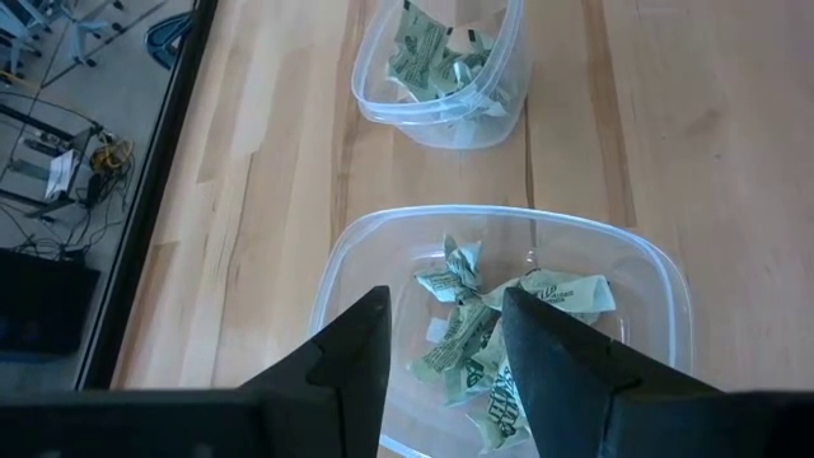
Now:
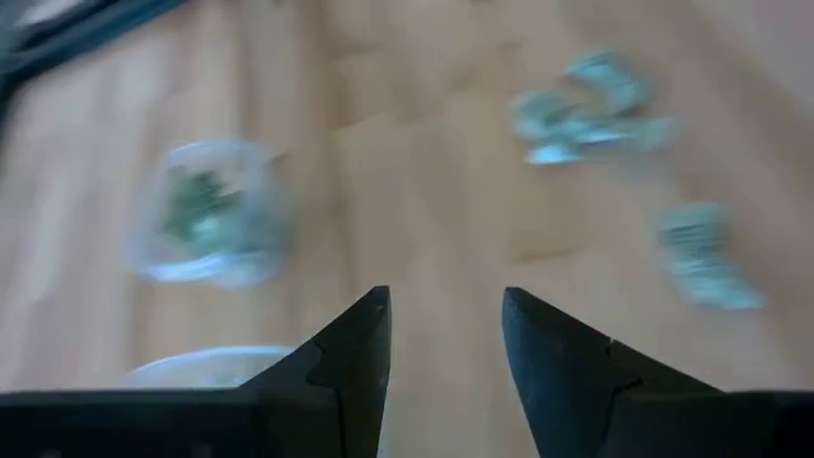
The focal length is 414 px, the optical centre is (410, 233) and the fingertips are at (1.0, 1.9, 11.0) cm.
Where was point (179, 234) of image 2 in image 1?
[407, 79]
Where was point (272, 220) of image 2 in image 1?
[517, 71]
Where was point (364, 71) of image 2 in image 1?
out of view
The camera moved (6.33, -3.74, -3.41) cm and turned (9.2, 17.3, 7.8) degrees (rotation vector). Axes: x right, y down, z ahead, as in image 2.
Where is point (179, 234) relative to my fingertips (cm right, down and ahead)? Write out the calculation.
Same point in image 1: (407, 79)
Lens distortion: small
Corrected for the turn = (407, 79) rotated by (-9.2, -17.3, -7.8) degrees = (264, 155)
Shift in x = 264 - 179 = 85 px
Pixels from centre = 264 - 410 = -146 px
Depth = (focal length * move right - pixels from centre * move ahead) / shift = (414 * 6.33 - (-146) * (-3.41)) / 85 = (2620.62 - 497.86) / 85 = 2122.76 / 85 = 25.0 cm
Right of the camera = (x - centre x) * depth / focal length = (179 - 410) * 25.0 / 414 = -13.9 cm
Down from the camera = (y - centre y) * depth / focal length = (234 - 233) * 25.0 / 414 = 0.1 cm
From the fingertips = (right, down, depth) - fingertips = (-13.9, 0.1, 25.0) - (1.0, 1.9, 11.0) = (-14.9, -1.8, 14.0) cm
If I closed now, would that point be between the fingertips? no
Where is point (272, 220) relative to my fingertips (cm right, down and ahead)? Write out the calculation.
Same point in image 1: (517, 71)
Lens distortion: small
Corrected for the turn = (517, 71) rotated by (-9.2, -17.3, -7.8) degrees = (371, 143)
Shift in x = 371 - 272 = 99 px
Pixels from centre = 371 - 410 = -39 px
Depth = (focal length * move right - pixels from centre * move ahead) / shift = (414 * 6.33 - (-39) * (-3.41)) / 99 = (2620.62 - 132.99) / 99 = 2487.63 / 99 = 25.1 cm
Right of the camera = (x - centre x) * depth / focal length = (272 - 410) * 25.1 / 414 = -8.4 cm
Down from the camera = (y - centre y) * depth / focal length = (220 - 233) * 25.1 / 414 = -0.8 cm
From the fingertips = (right, down, depth) - fingertips = (-8.4, -0.8, 25.1) - (1.0, 1.9, 11.0) = (-9.4, -2.7, 14.1) cm
If I closed now, would that point be between the fingertips? no
